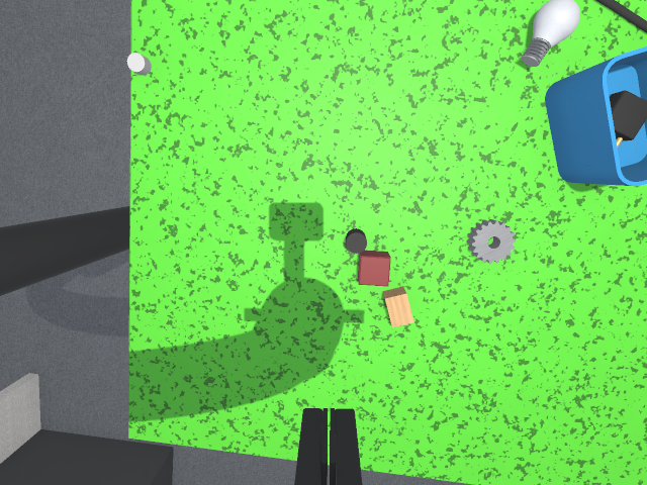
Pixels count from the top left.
Question: In the wrist camera, up or down from the end effector centerline, how far is the bin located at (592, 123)? A rough figure will do. Reply in plain English.
Answer: 12 cm up relative to the gripper axis.

Question: In the wrist camera, up or down from the end effector centerline, how far is the bulb? A rough figure will do. Reply in plain English.
Answer: 20 cm up relative to the gripper axis.

Question: In the wrist camera, up or down from the end effector centerline, how far is the gear? A rough figure will do. Reply in plain English.
Answer: 1 cm up relative to the gripper axis.

Question: In the wrist camera, up or down from the end effector centerline, how far is the cap located at (139, 64)? A rough figure will do. Reply in plain English.
Answer: 18 cm up relative to the gripper axis.

Question: In the wrist camera, up or down from the end effector centerline, how far is the charger? A rough figure will do. Reply in plain English.
Answer: 13 cm up relative to the gripper axis.

